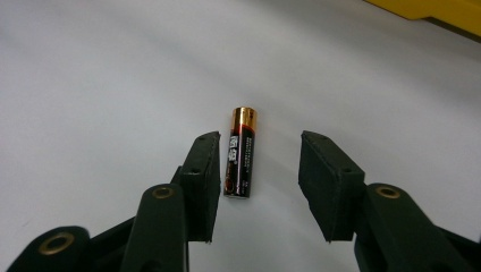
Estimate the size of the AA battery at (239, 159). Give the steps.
Actual size ≈ 4.8 cm
Edges: (236, 196), (245, 108)
Size in the image = √((245 - 236)² + (196 - 108)²) = 88 px
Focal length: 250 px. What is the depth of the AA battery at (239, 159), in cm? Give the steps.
Distance = focal length × actual size / size in the image = 250 × 4.8 / 88 = 13.6 cm
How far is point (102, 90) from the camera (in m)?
0.160
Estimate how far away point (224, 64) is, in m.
0.162
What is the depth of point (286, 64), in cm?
15.9
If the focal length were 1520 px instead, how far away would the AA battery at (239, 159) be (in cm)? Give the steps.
Distance = focal length × actual size / size in the image = 1520 × 4.8 / 88 = 82.9 cm
